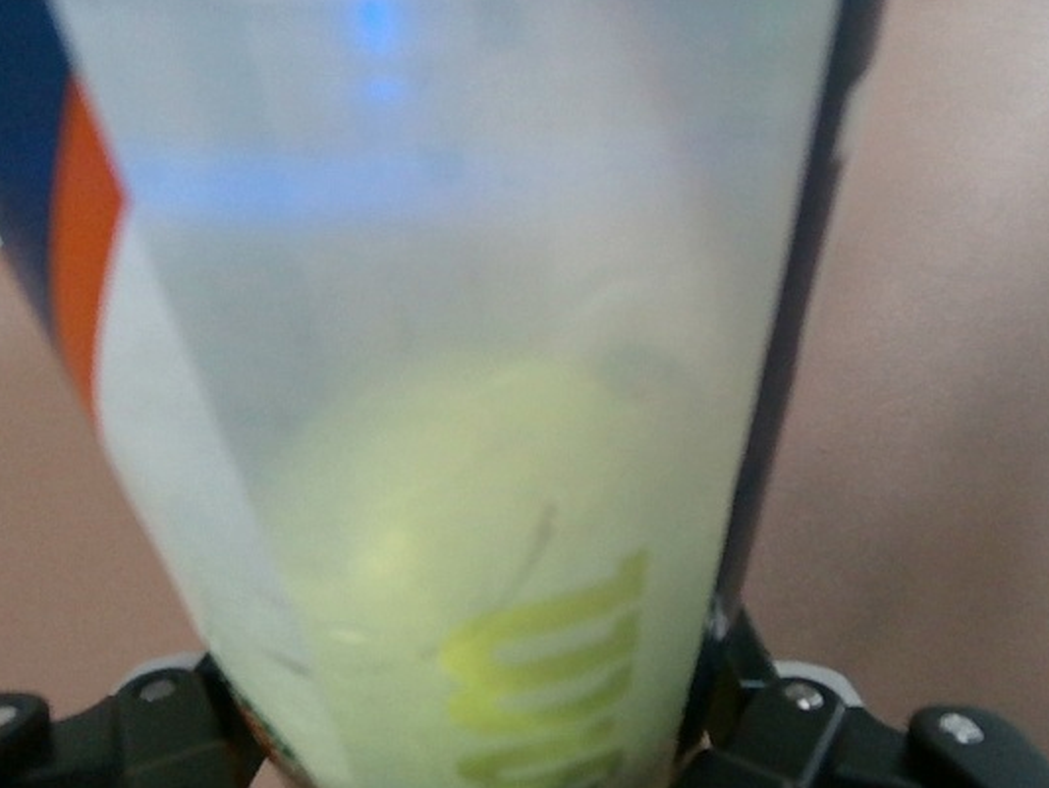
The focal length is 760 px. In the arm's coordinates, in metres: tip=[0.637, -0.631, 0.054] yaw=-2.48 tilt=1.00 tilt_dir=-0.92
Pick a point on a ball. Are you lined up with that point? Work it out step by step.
Ball: pixel (486, 533)
Where the gripper would land if it went straight down: (508, 746)
Error right in the image ~ 0.002 m
Error up in the image ~ -0.046 m, ignoring height (the point only appears above the landing spot because of the viewpoint)
Image right, in the arm's axes = (cos(yaw), sin(yaw)) = (cos(-2.48), sin(-2.48)) = (-0.789, -0.614)
Image up, in the arm's axes = (-sin(yaw), cos(yaw)) = (0.614, -0.789)
Move = error right * image right + error up * image up = 0.002 * (-0.789, -0.614) + (-0.046) * (0.614, -0.789) = (-0.030, 0.035) m
New position = tip + move = (0.637, -0.631) + (-0.030, 0.035) = (0.607, -0.596) m
Distance to move = sqrt((-0.030)**2 + 0.035**2) = 0.046 m
Lined up (within 0.02 m)? 0.046 >= 0.02, so no
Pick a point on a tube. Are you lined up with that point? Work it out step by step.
Tube: pixel (446, 197)
Where the gripper would land if it went straight down: (508, 746)
Error right in the image ~ 0.001 m
Error up in the image ~ -0.040 m, ignoring height (the point only appears above the landing spot because of the viewpoint)
Image right, in the arm's axes = (cos(yaw), sin(yaw)) = (cos(-2.48), sin(-2.48)) = (-0.789, -0.614)
Image up, in the arm's axes = (-sin(yaw), cos(yaw)) = (0.614, -0.789)
Move = error right * image right + error up * image up = 0.001 * (-0.789, -0.614) + (-0.040) * (0.614, -0.789) = (-0.025, 0.031) m
New position = tip + move = (0.637, -0.631) + (-0.025, 0.031) = (0.612, -0.600) m
Distance to move = sqrt((-0.025)**2 + 0.031**2) = 0.040 m
Lined up (within 0.02 m)? 0.040 >= 0.02, so no
